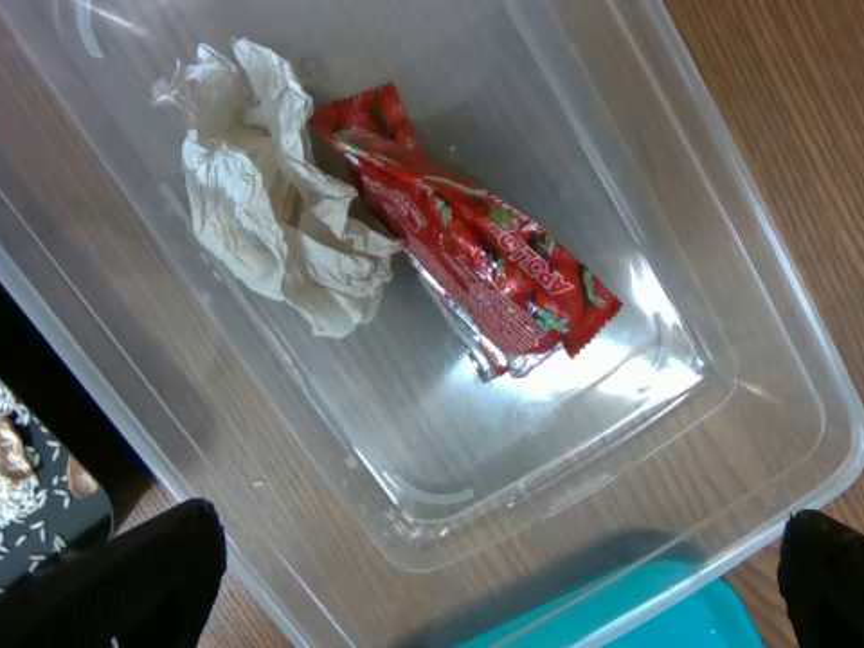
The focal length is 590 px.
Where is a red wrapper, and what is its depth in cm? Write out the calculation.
Position in the image: (528, 303)
Endpoints: (320, 108), (559, 347)
Apparent size = √((559 − 320)² + (347 − 108)²) = 338 px
Physical size ≈ 13.1 cm
Depth = focal length × physical size / apparent size = 590 × 13.1 / 338 = 22.9 cm
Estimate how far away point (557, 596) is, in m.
0.298
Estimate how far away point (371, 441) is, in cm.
28.0
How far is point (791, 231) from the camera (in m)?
0.273
